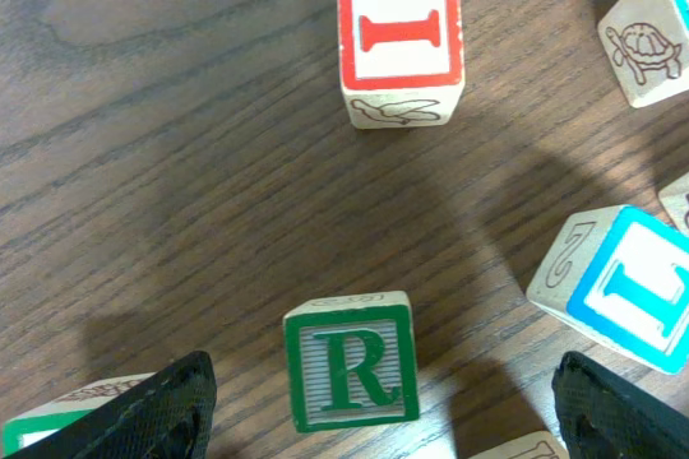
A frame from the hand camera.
Q1. What translation, sideways and vertical only, points the jaws at the cube @ <630, 282> in cm?
A1. right by 5.8 centimetres, up by 2.0 centimetres

Q2. In gripper-forward terms, how far away is the cube @ <630, 282> from the tips in cm?
A2. around 0.9 centimetres

